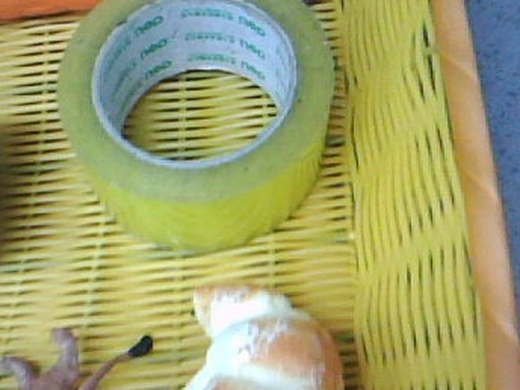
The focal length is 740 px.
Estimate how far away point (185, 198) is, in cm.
28.0
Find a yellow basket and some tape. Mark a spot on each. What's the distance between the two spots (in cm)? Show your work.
Yellow basket: at (393, 256), depth ~ 28.9 cm
Tape: at (168, 24), depth ~ 32.3 cm
Offset across the image ~ 13.4 cm
Depth offset = 32.3 - 28.9 = 3.4 cm
Straight-line distance = sqrt(offset across the image**2 + depth offset**2) = sqrt(13.4**2 + 3.4**2) = 13.8 cm
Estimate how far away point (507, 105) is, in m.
0.34
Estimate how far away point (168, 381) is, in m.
0.30
